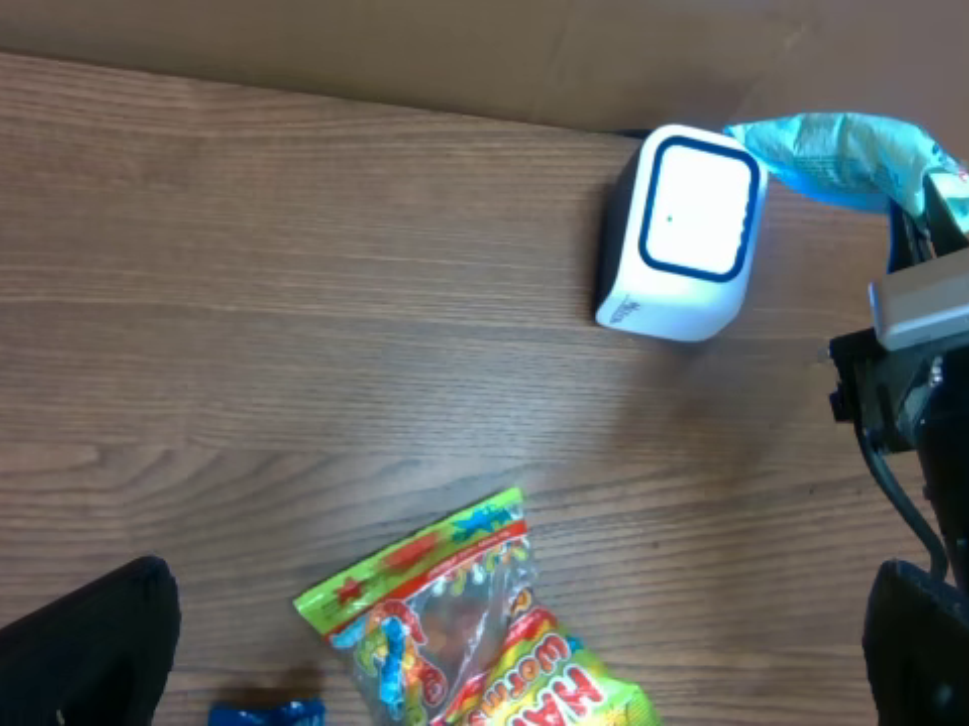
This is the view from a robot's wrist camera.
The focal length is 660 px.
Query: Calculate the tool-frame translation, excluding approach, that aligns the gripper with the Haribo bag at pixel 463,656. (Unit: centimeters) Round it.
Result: left 3, down 23
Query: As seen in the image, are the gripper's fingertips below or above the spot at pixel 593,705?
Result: above
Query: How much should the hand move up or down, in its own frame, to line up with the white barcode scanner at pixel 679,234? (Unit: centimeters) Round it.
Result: down 4
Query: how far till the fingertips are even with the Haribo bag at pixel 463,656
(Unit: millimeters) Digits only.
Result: 181
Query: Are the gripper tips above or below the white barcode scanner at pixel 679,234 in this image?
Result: below
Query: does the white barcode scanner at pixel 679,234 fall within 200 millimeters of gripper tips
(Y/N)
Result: N
